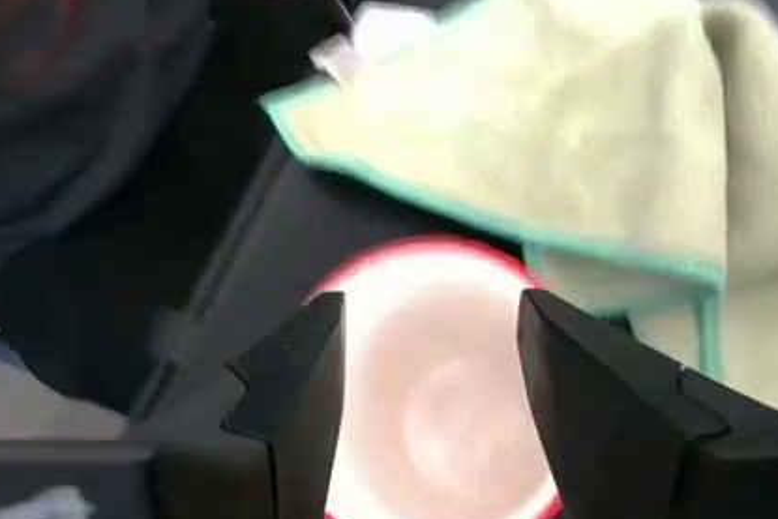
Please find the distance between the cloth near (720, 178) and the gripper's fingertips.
The distance separating the cloth near (720, 178) from the fingertips is 14.3 centimeters.
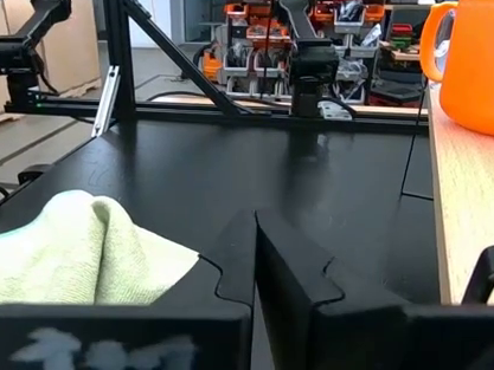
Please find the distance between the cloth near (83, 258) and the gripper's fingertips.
The distance separating the cloth near (83, 258) from the fingertips is 18.6 centimeters.
